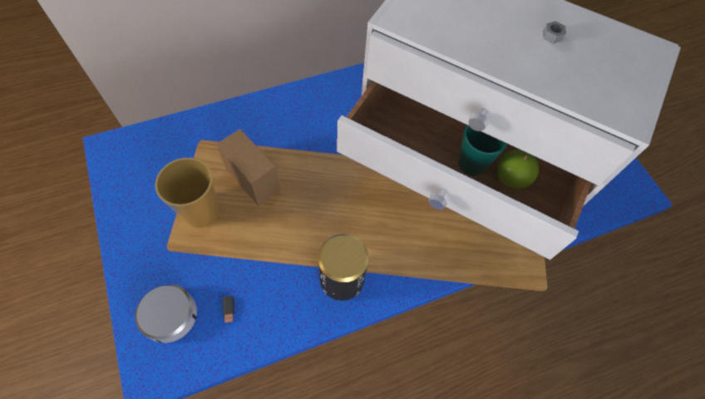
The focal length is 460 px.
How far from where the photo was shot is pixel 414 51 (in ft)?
2.06

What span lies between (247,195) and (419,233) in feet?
1.03

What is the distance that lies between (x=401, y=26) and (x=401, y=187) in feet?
1.01

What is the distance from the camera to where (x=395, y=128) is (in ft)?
2.58

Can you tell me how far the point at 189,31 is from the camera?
1.10 metres

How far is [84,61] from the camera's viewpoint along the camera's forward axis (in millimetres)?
1065

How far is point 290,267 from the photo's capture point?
0.78 meters

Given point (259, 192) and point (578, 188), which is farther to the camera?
point (259, 192)

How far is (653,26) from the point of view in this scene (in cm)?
213.8

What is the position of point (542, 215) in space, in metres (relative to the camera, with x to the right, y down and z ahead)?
(0.258, 0.022, 0.627)

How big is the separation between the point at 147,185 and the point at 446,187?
0.53 meters

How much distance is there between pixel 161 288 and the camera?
717mm

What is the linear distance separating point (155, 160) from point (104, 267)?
21.3 centimetres

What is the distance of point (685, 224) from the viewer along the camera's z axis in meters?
1.67

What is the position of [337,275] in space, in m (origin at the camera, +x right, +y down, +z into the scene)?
(-0.021, 0.108, 0.657)

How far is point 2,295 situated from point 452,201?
149.4 centimetres

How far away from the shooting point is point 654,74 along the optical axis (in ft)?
2.02

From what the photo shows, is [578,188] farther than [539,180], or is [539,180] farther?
[539,180]

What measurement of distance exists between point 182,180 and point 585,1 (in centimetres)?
219.2

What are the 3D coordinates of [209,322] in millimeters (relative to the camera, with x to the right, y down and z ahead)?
(-225, 194, 731)

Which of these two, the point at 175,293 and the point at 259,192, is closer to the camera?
the point at 175,293
